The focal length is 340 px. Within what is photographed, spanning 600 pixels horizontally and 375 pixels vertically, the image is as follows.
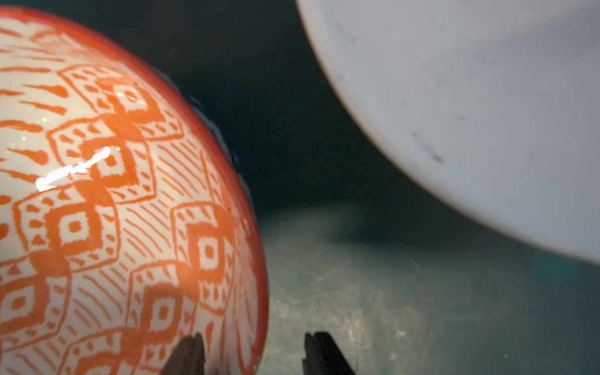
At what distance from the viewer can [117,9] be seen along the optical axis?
12.2 cm

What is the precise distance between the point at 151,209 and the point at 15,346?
2.40 inches

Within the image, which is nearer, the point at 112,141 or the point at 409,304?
the point at 112,141

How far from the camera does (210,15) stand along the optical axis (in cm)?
11.8

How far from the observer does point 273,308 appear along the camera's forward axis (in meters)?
0.139

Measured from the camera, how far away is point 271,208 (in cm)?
13.0

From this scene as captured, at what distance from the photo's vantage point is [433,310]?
12.9 centimetres

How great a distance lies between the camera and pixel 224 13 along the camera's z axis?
11.7 cm

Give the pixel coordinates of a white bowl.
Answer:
(520, 65)

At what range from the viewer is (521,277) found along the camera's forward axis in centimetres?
12.2

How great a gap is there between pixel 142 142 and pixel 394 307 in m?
0.105

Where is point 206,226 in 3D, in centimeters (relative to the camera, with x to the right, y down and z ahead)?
(-3.1, 1.2, 10.8)

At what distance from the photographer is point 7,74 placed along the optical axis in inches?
3.22

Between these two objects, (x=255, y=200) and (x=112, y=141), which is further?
(x=255, y=200)

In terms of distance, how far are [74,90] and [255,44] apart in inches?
2.44

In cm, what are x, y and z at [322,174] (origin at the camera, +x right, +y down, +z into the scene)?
(0.7, -0.5, 12.4)

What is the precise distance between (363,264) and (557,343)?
63mm

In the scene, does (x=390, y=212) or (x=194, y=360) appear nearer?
(x=194, y=360)
